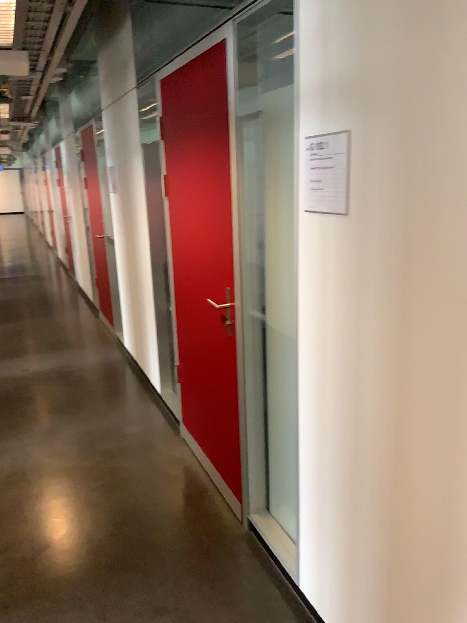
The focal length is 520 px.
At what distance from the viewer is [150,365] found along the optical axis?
3996 millimetres

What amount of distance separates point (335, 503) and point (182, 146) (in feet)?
6.04

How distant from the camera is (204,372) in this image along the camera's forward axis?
2.73 m

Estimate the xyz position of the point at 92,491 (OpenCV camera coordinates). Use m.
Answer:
(-0.74, 0.98, 2.73)

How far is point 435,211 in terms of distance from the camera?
1092mm

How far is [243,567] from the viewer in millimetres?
2182

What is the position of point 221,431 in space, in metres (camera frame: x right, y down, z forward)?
(-0.06, 0.64, 2.62)

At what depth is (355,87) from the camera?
1295 millimetres

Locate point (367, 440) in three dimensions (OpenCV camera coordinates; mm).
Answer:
(373, 376, 1437)

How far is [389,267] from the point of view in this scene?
4.11 ft

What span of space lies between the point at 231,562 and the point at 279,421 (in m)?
0.64

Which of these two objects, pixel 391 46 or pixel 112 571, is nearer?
pixel 391 46

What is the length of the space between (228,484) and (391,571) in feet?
4.36

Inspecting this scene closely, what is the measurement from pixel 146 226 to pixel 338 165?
251cm

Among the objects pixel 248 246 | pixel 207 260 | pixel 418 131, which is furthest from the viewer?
pixel 207 260

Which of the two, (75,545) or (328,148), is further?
(75,545)

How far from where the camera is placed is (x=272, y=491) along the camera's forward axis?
2.32 meters

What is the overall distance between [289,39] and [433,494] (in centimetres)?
152

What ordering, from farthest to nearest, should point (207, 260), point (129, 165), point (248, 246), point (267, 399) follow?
point (129, 165) → point (207, 260) → point (267, 399) → point (248, 246)

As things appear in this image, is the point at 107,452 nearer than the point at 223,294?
No

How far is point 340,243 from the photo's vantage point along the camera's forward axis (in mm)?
1442

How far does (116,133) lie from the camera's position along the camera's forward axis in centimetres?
382

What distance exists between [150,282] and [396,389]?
268 cm
